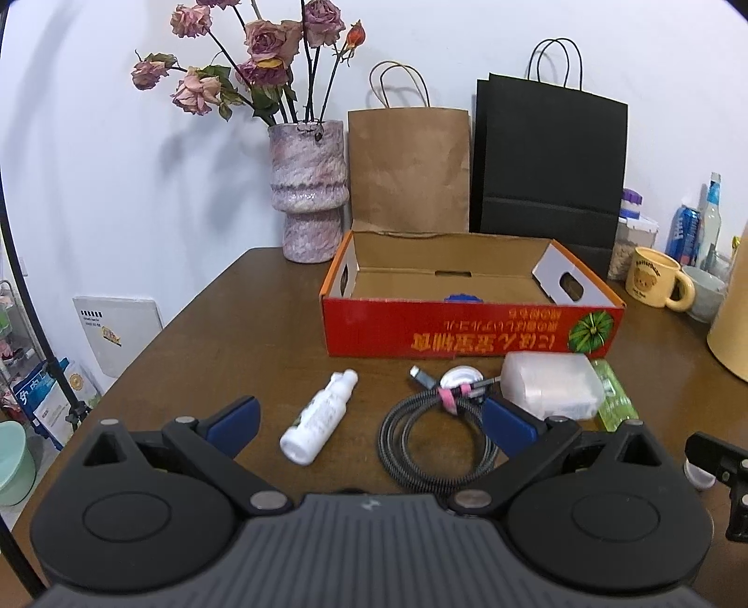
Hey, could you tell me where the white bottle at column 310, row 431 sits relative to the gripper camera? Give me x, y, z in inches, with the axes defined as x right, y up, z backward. [-1.8, -3.4, -9.5]
